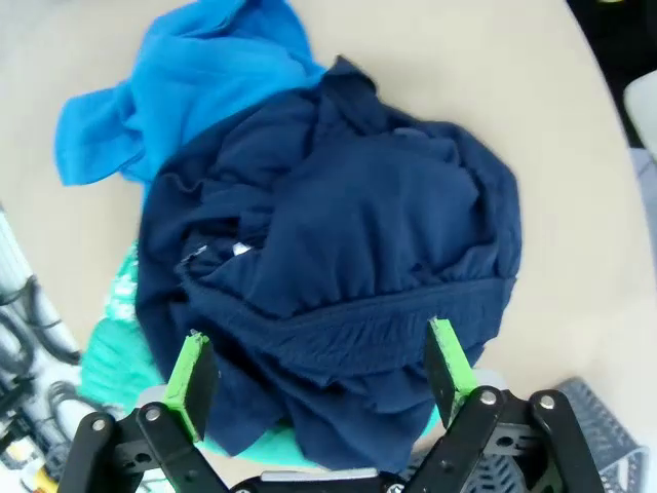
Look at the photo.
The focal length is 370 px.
**Question:** Find the distance between the bench at pixel (462, 62) and the camera. Report lengths in cm.
**Answer:** 24.2

**Question:** Range to the spot at pixel (129, 112)? Report lengths in cm.
**Answer:** 21.0

**Question:** What's the as-the-crow-flies distance from the spot at pixel (180, 262) to the bench at pixel (462, 62)? Report lengths in cm.
**Answer:** 23.8

**Question:** Guess how far the spot at pixel (234, 364) is from the lens. Report lengths in cm.
**Answer:** 19.3

